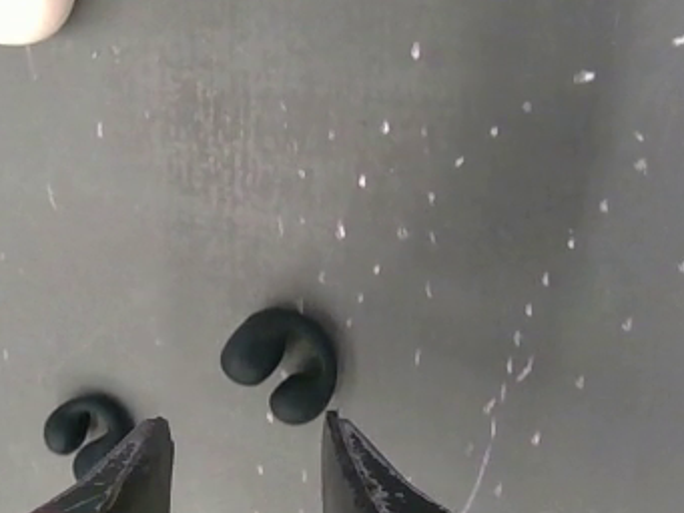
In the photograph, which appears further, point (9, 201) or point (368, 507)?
point (9, 201)

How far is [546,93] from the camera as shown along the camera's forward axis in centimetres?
14.9

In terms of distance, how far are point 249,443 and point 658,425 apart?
0.307 ft

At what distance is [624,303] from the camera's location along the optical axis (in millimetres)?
153

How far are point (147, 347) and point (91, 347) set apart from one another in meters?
0.019

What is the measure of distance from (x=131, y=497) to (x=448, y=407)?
8.8cm

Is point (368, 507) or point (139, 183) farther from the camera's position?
point (139, 183)

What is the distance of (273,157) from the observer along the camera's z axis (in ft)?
0.561

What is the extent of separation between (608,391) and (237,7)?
108 millimetres

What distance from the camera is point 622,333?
0.154 meters

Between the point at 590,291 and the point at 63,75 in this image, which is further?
the point at 63,75

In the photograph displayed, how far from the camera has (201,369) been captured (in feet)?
0.632

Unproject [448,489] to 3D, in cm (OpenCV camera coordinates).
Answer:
(2.4, 5.3, 17.6)

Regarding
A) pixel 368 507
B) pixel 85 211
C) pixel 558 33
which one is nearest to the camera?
pixel 368 507

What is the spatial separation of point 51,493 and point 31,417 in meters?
0.026

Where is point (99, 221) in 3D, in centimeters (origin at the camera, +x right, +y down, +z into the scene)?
(-6.1, -0.9, 19.3)

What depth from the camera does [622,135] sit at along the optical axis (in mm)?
146

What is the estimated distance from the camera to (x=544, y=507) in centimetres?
16.9

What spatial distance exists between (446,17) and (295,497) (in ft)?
0.381

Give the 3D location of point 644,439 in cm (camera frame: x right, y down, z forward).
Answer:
(5.9, 3.6, 15.8)

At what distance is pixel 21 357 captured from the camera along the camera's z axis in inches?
8.47

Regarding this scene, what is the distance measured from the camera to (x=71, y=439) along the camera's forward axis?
0.204 m

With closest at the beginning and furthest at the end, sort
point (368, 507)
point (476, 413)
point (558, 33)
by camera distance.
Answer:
point (368, 507), point (558, 33), point (476, 413)
